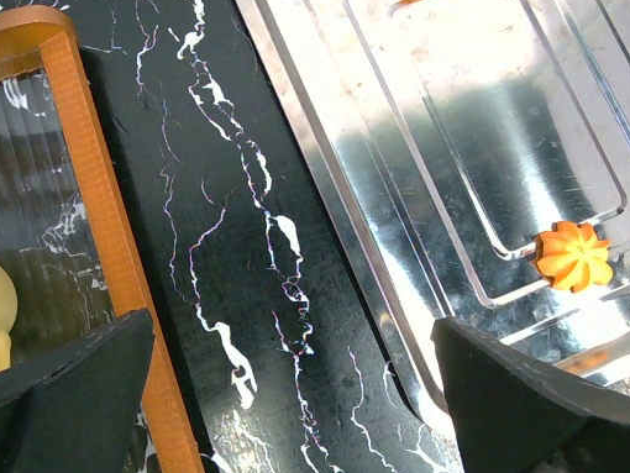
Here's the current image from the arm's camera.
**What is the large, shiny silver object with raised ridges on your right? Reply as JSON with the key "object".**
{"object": "metal tray"}

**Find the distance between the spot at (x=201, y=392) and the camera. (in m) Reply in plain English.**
It's 0.274m away.

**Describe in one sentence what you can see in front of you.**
A shiny metal tray holding a small orange flower-shaped piece sits on a black marble-patterned surface with white veins, beside a see-through ridged container with an orange rim, with two dark gripper fingers at the bottom.

